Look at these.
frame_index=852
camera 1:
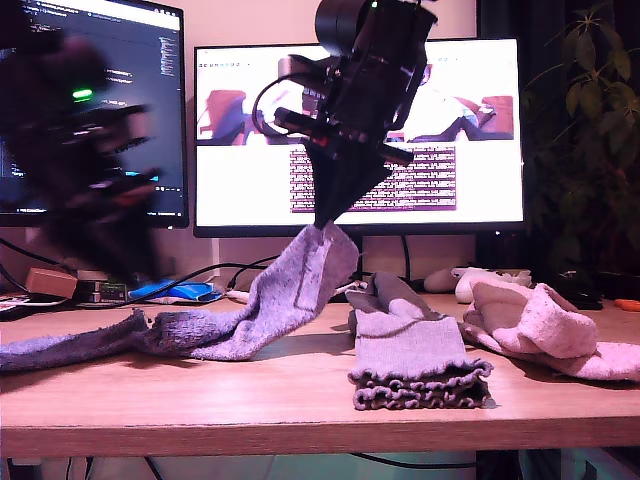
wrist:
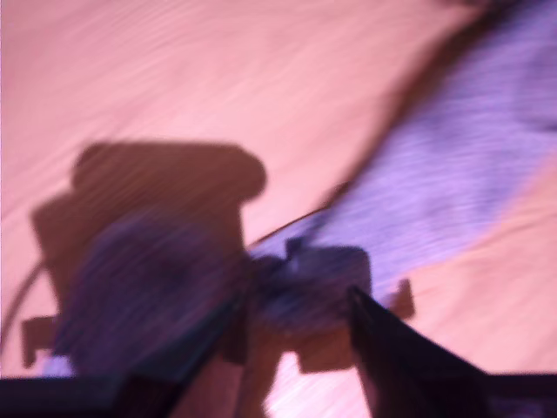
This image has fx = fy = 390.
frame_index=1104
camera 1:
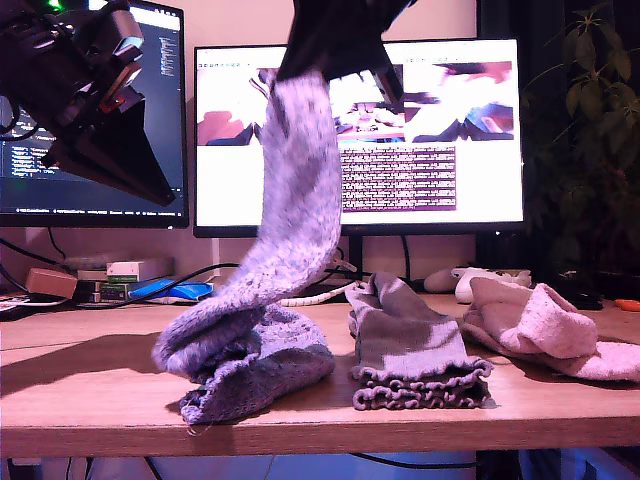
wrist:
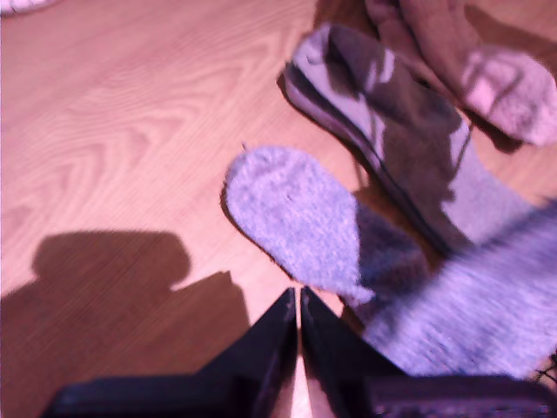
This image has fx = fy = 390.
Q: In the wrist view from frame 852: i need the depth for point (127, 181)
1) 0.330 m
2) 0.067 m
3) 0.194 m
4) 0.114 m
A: 3
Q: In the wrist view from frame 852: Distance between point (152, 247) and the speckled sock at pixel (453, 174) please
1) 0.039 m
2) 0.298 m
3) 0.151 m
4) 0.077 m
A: 3
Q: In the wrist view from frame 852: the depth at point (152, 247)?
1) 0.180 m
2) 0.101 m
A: 1
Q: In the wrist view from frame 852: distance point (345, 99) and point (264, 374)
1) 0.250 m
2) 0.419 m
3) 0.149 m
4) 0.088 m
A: 3
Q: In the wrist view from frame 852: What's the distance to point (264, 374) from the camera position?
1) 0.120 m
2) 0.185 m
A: 2
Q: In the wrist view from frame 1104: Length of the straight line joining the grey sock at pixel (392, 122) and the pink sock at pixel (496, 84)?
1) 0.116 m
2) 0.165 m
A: 1
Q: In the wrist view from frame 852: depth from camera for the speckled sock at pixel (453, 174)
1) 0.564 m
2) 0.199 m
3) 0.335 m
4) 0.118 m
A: 2
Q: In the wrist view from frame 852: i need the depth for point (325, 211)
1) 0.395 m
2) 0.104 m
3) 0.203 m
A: 3
